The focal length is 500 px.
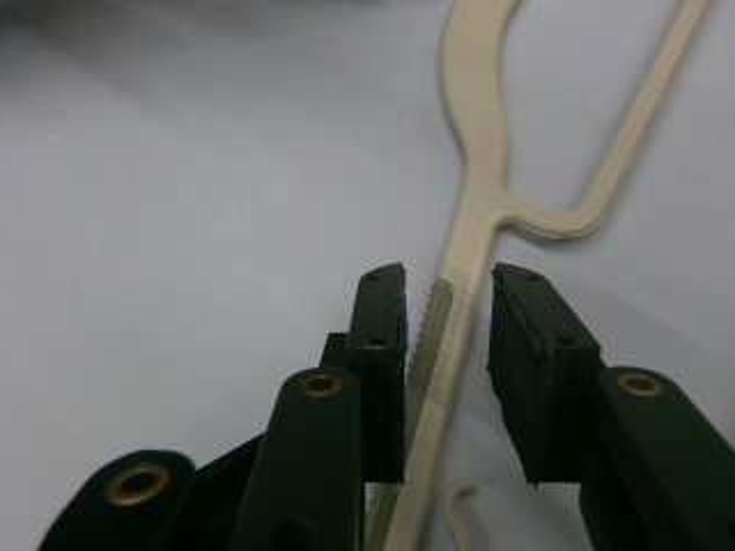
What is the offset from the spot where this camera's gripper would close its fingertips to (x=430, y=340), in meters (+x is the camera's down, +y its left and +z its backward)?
(0.008, 0.003, 0.001)

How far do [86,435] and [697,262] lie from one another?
0.154 m

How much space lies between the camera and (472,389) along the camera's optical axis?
0.111 metres

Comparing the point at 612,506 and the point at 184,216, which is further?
the point at 184,216

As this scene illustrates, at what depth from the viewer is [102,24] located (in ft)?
0.621

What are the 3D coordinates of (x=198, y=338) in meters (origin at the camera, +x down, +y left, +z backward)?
(0.016, 0.043, -0.131)

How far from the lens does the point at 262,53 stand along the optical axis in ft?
0.555

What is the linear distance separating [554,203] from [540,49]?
2.18 inches

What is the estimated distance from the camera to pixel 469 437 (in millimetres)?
110

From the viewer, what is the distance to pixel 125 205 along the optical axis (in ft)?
0.500

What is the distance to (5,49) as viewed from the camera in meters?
0.192

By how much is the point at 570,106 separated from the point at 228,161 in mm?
102

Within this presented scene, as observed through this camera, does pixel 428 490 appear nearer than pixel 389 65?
Yes

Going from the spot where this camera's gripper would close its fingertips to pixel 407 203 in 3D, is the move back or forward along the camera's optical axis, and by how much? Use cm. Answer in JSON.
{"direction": "forward", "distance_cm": 2.4}

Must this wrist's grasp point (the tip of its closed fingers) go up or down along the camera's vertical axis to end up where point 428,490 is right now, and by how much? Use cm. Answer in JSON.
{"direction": "down", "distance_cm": 3.9}

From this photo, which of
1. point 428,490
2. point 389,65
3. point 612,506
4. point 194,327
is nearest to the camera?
point 612,506

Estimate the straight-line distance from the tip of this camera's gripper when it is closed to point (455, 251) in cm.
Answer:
2.1

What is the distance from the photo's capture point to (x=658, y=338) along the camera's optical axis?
0.110m

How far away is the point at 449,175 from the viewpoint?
137 millimetres

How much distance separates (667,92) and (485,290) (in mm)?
80

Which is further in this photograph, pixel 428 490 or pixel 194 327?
pixel 194 327

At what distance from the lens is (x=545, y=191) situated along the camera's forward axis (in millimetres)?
130

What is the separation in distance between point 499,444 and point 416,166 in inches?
3.03

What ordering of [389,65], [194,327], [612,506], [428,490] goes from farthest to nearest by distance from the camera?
[389,65] > [194,327] > [428,490] > [612,506]

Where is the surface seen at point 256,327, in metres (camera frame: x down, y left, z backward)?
(0.013, 0.028, -0.129)

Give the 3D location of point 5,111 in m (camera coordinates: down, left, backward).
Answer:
(-0.056, 0.122, -0.178)

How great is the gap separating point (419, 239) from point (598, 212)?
0.153 ft
